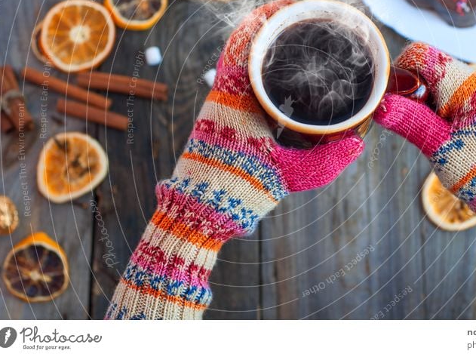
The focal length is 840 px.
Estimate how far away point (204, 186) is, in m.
0.55
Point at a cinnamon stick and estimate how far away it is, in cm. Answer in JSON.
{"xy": [123, 84], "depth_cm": 69.4}
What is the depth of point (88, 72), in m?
0.69
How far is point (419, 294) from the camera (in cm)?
69.3
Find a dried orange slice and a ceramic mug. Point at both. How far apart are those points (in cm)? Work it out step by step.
Dried orange slice: pixel (77, 35), depth: about 69.3 cm
Ceramic mug: pixel (373, 45), depth: about 52.0 cm
Gap across the image: about 22.9 cm
Depth gap = 69.3 - 52.0 = 17.3 cm
Straight-line distance = sqrt(gap across the image^2 + depth gap^2) = sqrt(22.9^2 + 17.3^2) = 28.7 cm
